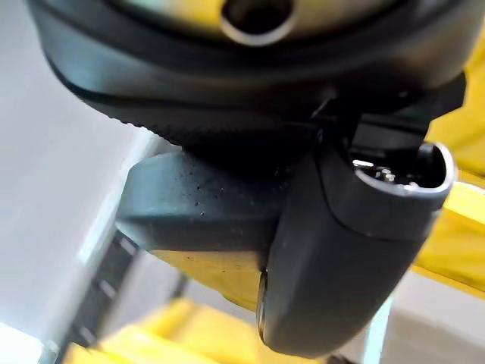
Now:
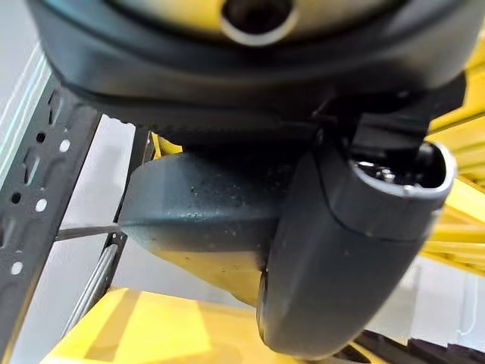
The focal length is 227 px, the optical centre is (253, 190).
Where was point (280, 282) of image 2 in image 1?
on the gripper
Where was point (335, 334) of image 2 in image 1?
on the gripper
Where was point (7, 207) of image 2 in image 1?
hidden
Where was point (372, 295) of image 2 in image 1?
on the gripper
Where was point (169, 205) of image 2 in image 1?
moved
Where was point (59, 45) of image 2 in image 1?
on the gripper
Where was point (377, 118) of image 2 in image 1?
on the gripper
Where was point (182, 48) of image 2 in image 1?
on the gripper
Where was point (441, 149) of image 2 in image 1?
on the gripper
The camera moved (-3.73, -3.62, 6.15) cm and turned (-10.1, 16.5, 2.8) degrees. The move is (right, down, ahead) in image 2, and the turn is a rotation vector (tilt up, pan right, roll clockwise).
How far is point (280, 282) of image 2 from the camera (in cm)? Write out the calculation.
Same point in image 1: it moves with the camera, so can't triangulate
Depth ≈ 7.8 cm
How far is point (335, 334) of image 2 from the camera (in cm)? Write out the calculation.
Same point in image 1: it moves with the camera, so can't triangulate
Depth ≈ 8.1 cm
